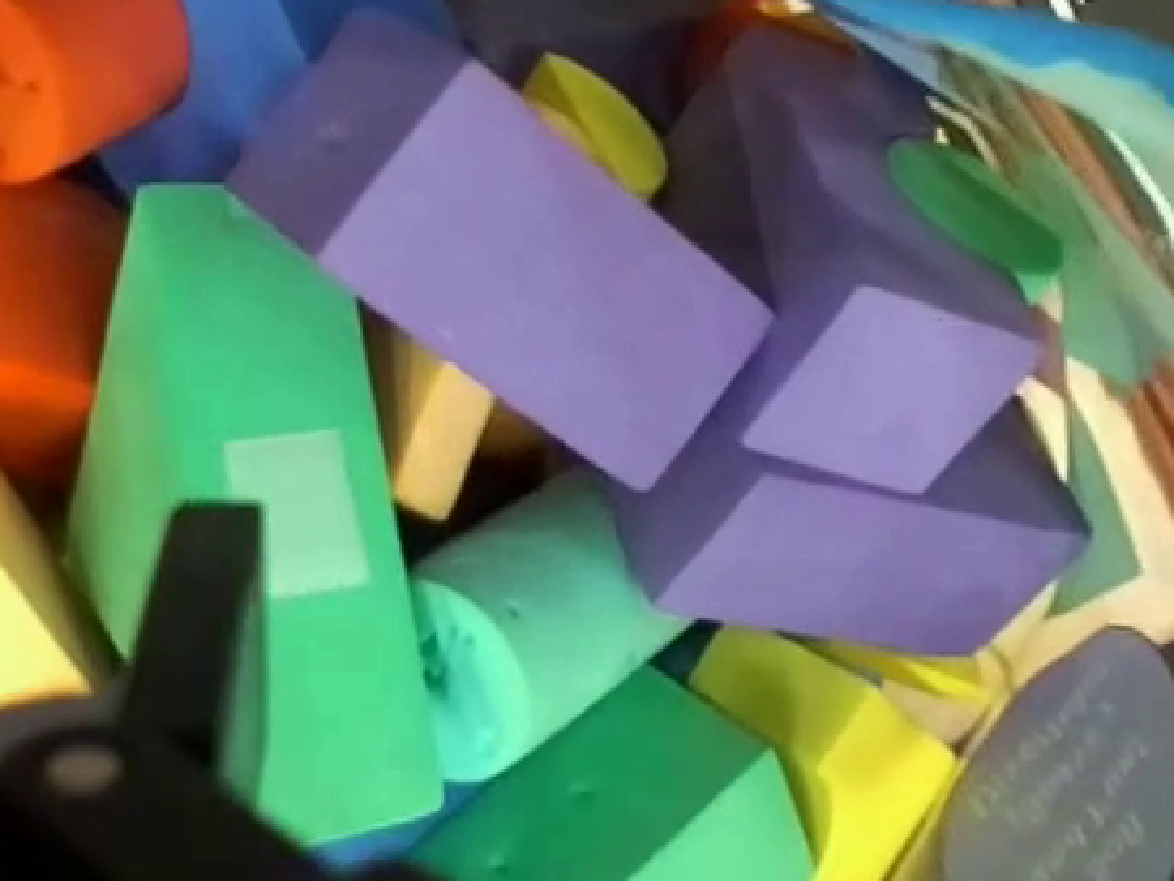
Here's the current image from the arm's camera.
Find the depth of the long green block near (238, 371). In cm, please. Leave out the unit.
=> 30.0
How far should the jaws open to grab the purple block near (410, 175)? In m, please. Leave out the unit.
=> 0.035
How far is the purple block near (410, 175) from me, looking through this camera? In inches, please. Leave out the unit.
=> 10.7
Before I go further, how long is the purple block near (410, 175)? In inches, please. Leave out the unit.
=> 3.2
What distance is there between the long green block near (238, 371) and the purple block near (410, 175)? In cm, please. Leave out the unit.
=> 4.9
